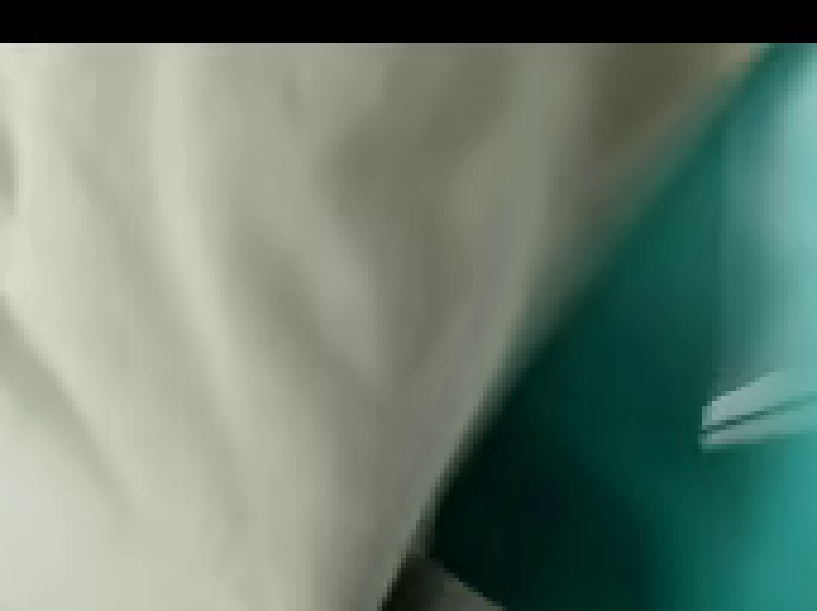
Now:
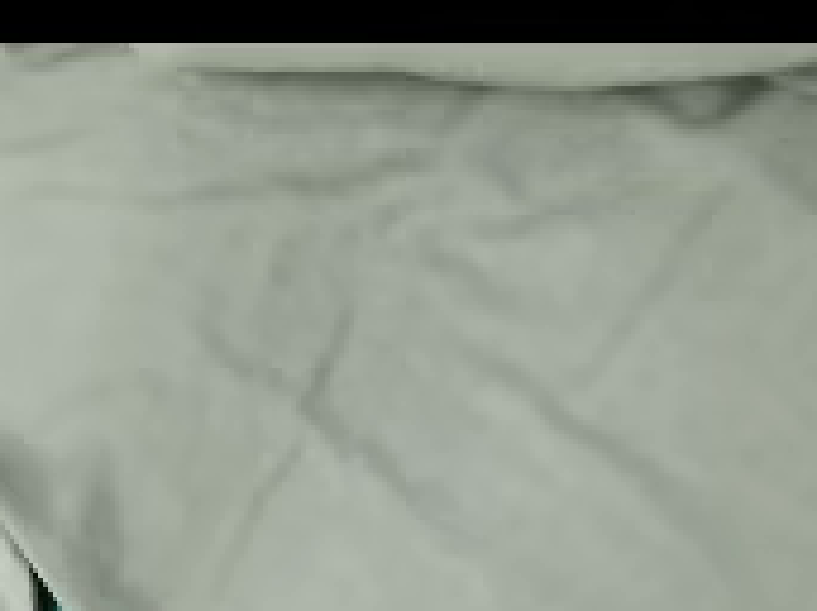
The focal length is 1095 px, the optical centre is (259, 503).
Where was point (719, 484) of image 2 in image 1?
out of view
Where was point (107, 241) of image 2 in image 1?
out of view
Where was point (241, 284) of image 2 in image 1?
out of view
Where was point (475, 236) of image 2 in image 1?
out of view
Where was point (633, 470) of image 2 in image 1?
out of view
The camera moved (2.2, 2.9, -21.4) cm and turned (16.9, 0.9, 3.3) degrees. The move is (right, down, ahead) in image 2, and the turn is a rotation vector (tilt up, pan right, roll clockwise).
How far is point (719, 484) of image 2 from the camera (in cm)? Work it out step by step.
Match in image 1: out of view, so can't triangulate
Estimated depth ≈ 32.6 cm
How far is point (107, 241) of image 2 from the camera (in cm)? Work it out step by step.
Match in image 1: out of view, so can't triangulate
Estimated depth ≈ 43.0 cm
